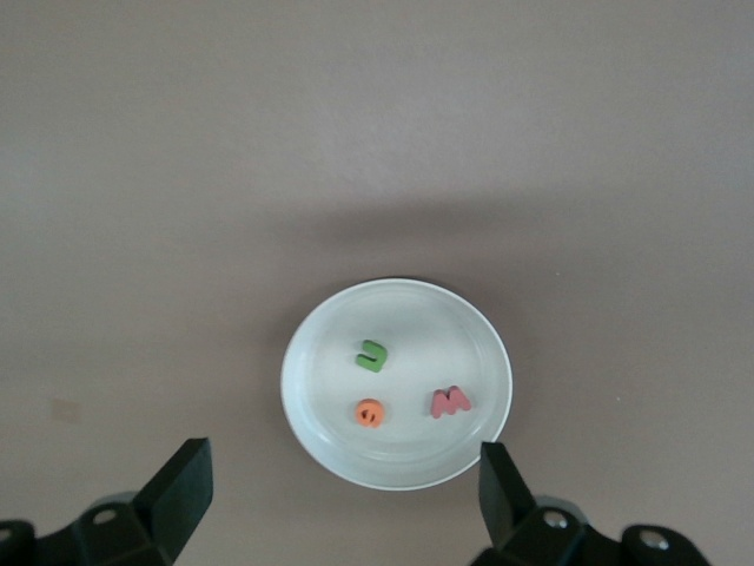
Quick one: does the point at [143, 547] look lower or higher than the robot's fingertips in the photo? Lower.
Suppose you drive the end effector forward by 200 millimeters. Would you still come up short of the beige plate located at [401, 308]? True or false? True.
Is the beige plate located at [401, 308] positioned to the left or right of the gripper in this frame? right
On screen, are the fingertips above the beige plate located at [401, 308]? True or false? False.
